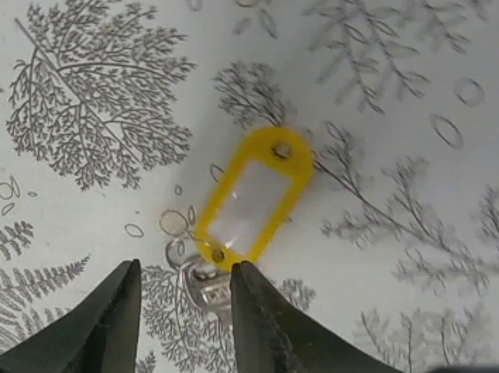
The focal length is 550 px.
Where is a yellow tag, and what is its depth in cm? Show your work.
Location: (267, 175)
Opposite edges: (221, 179), (285, 217)
Apparent span = sqrt((285 - 221)**2 + (217 - 179)**2) = 74 px
True span ~ 2.2 cm
Depth = focal length * true span / apparent span = 550 * 2.2 / 74 = 16.4 cm
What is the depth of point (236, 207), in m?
0.167
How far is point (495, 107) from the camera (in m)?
0.139
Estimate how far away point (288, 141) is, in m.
0.154
